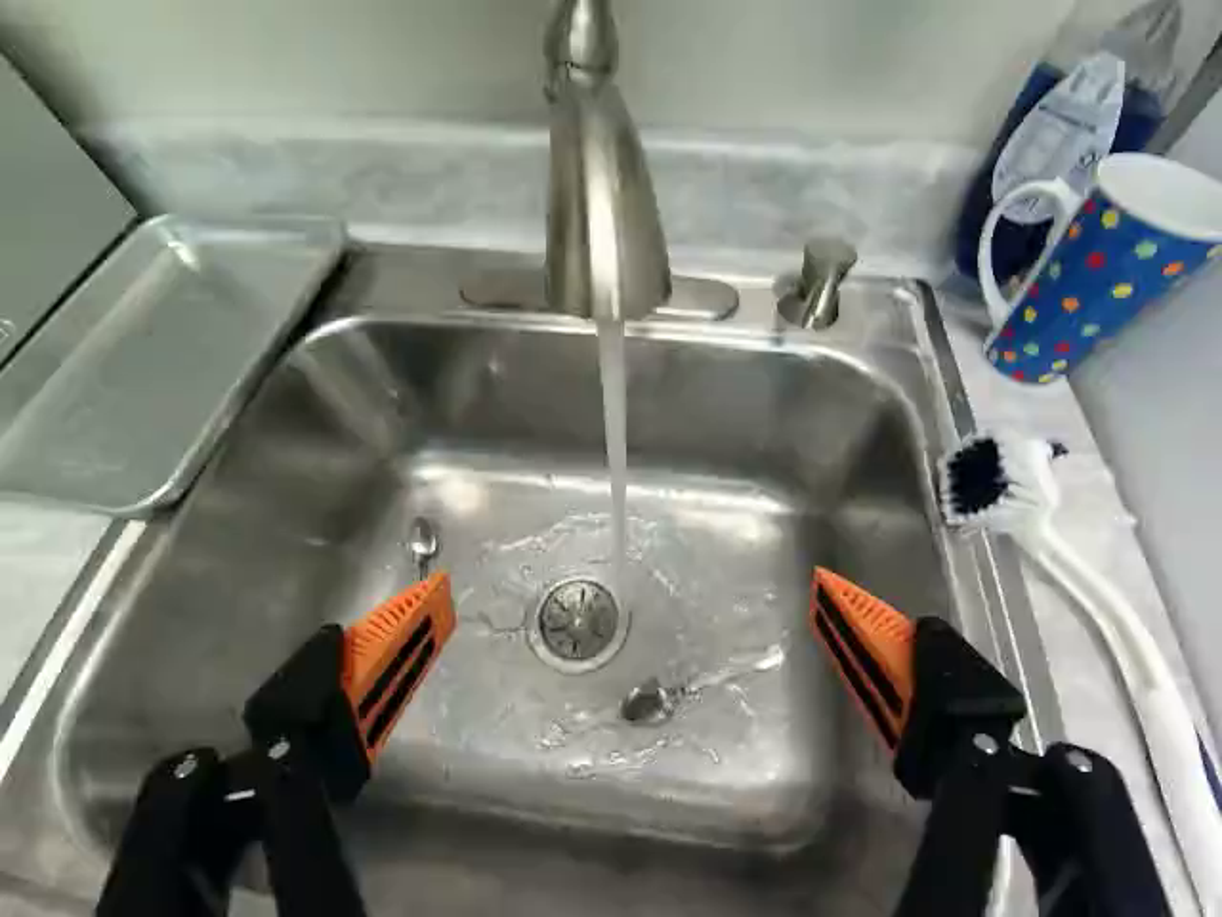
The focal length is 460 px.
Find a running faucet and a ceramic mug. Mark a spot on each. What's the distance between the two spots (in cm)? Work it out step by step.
Running faucet: at (608, 266), depth: about 17.3 cm
Ceramic mug: at (1142, 230), depth: about 25.7 cm
Gap across the image: about 31.8 cm
Depth gap = 25.7 - 17.3 = 8.4 cm
Distance = sqrt(gap across the image^2 + depth gap^2) = sqrt(31.8^2 + 8.4^2) = 32.9 cm
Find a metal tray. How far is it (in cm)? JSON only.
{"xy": [125, 390], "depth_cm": 38.0}
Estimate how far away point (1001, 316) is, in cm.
36.5
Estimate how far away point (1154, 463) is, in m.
0.29
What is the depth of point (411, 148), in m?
0.41
